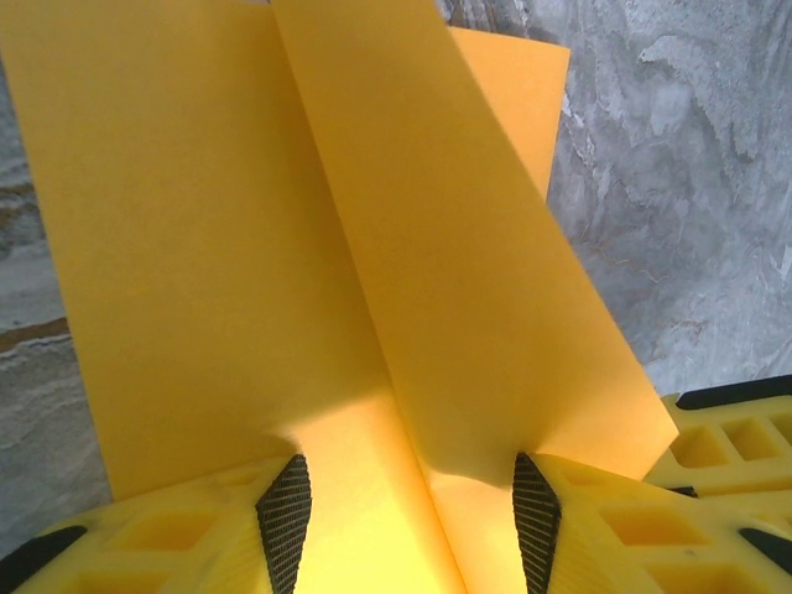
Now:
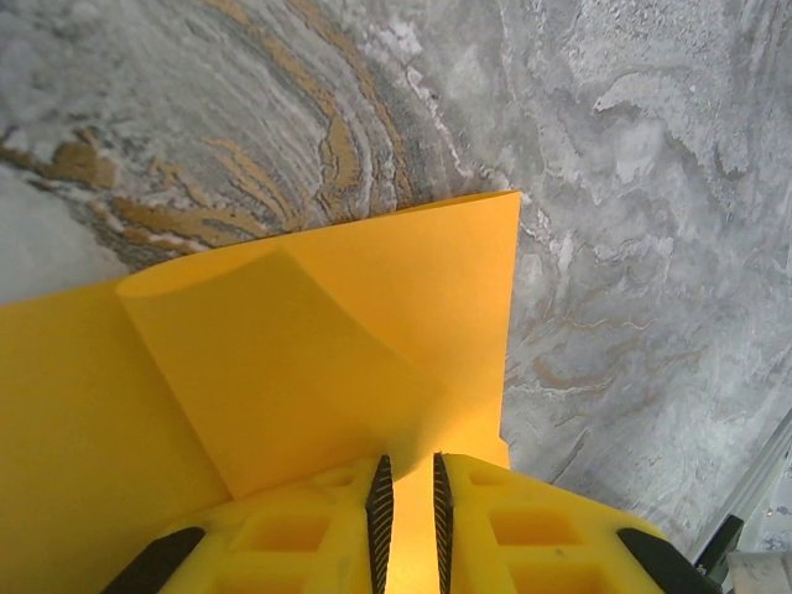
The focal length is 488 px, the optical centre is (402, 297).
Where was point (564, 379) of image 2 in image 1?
hidden
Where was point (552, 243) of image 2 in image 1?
[595, 170]
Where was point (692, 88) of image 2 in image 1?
[717, 64]
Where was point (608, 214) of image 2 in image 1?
[640, 159]
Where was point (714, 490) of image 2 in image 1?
hidden
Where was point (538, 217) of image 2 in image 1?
[587, 142]
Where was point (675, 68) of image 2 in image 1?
[705, 41]
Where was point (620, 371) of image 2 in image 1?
[634, 317]
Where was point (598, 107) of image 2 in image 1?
[642, 57]
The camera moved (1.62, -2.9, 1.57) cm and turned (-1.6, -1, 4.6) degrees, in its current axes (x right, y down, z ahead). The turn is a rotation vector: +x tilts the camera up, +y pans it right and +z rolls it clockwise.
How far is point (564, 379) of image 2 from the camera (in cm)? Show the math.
Same point in image 1: hidden, so can't triangulate
Depth: about 13.4 cm
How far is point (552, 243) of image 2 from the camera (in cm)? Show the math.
Same point in image 1: (595, 170)
Lens distortion: small
Corrected for the turn = (595, 170) rotated by (1.6, 1, -4.6) degrees = (595, 139)
Parallax in y = 139 - 243 = -104 px
Pixels from centre = 139 - 297 = -158 px
Depth = (focal length * move down - pixels from centre * move ahead) / parallax = (488 * (-2.9) - (-158) * 1.57) / (-104) = (-1415.2 - (-248.06)) / (-104) = -1167.14 / (-104) = 11.2 cm
